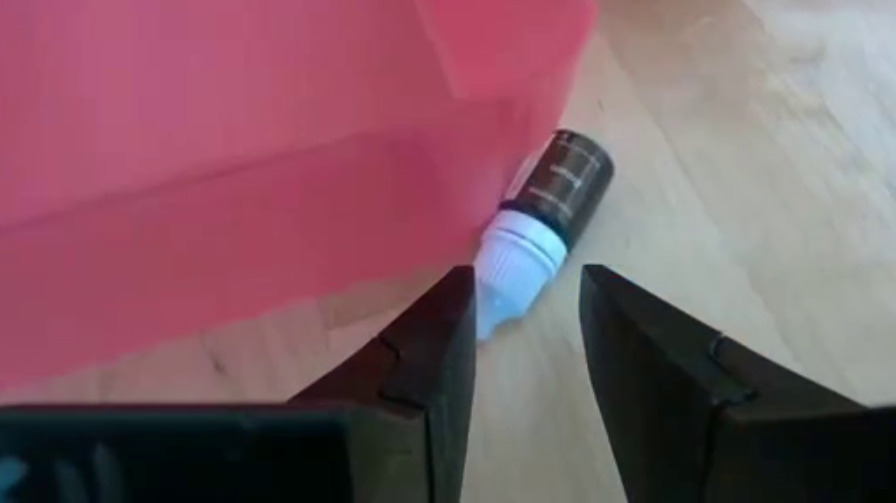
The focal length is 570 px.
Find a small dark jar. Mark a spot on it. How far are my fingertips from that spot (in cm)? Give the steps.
Where the fingertips would meet: at (526, 287), depth ≈ 10.9 cm
Small dark jar: at (547, 205), depth ≈ 12.3 cm
Forward = object depth - fingertip depth = 12.3 - 10.9 = 1.4 cm
Right of the fingertips ≈ 0.6 cm
Down from the fingertips ≈ -1.5 cm
Straight-line distance = √(forward² + right² + down²) = √(1.4² + 0.6² + (-1.5)²) = 2.1 cm
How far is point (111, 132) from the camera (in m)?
0.149
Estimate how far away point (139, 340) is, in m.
0.121
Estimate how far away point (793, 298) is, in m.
0.131
